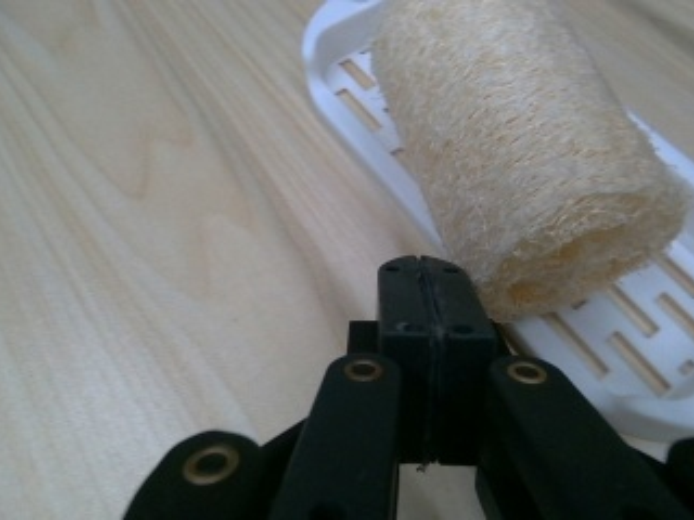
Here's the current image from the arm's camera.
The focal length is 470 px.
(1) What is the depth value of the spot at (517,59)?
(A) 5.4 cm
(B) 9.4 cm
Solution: B
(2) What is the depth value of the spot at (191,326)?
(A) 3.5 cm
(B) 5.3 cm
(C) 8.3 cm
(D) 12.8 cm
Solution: D
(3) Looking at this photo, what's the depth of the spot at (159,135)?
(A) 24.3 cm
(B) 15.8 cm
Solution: B
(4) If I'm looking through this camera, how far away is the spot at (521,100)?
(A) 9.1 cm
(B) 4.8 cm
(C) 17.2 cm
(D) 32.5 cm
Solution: A
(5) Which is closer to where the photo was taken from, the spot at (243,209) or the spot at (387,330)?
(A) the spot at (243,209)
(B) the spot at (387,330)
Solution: B
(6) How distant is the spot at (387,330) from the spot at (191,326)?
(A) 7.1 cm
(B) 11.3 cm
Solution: A
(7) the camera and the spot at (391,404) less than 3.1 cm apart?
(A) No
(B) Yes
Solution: A
